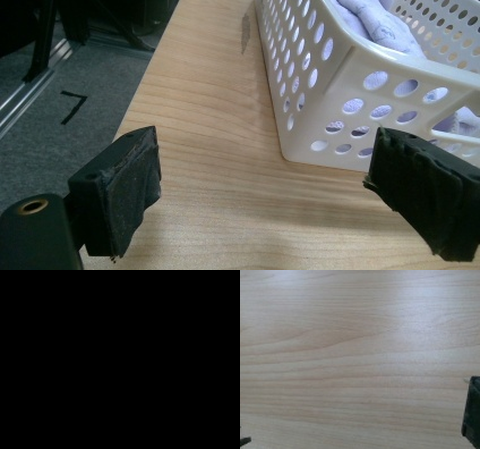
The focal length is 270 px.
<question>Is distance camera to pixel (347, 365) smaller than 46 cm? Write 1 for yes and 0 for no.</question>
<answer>1</answer>
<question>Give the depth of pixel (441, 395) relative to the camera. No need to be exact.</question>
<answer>16 cm</answer>
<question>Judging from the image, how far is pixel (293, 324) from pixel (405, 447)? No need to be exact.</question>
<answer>14 cm</answer>
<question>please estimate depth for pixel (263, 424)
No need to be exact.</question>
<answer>15 cm</answer>
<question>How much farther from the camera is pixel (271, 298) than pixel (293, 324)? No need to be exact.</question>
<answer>4 cm</answer>
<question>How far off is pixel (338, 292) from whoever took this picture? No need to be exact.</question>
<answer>26 cm</answer>
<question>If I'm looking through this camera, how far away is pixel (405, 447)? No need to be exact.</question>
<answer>14 cm</answer>
